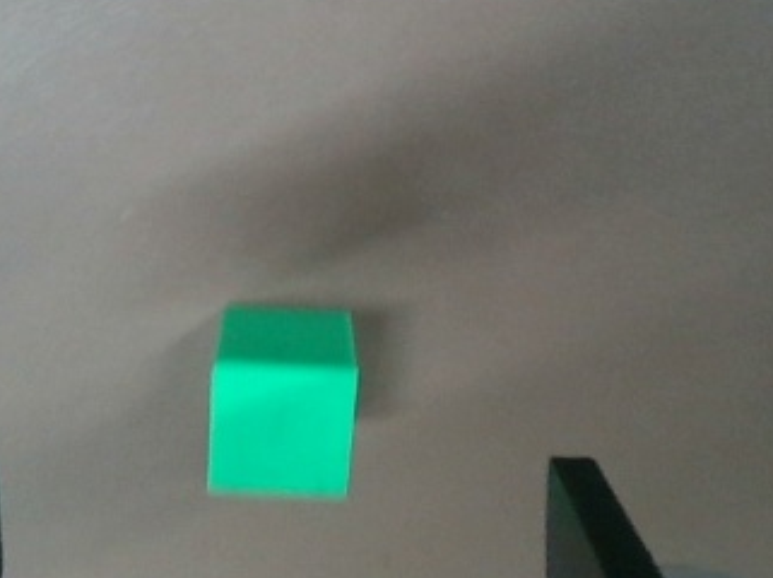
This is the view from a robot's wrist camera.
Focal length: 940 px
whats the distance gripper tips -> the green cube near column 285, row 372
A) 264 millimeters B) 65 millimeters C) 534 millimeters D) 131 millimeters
B

